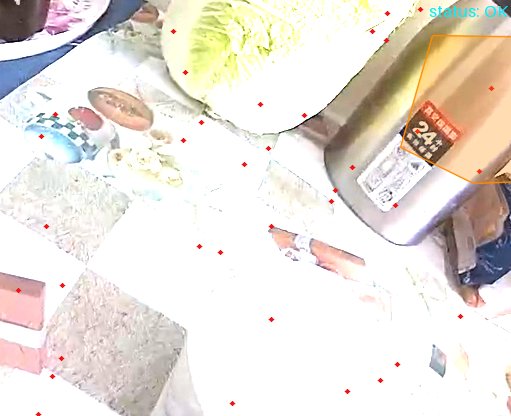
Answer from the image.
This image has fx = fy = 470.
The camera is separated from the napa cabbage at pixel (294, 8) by 0.28 metres.
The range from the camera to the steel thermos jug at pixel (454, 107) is 0.32 metres.
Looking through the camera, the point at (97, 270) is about 0.23 metres away.
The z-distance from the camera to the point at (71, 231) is 0.24 metres.
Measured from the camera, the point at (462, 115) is 0.32 metres away.
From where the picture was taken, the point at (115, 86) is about 0.34 metres away.
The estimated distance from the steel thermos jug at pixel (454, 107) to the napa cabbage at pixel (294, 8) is 0.14 metres.
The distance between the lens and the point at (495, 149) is 0.34 metres.
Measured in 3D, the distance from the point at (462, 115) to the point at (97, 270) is 0.28 metres.
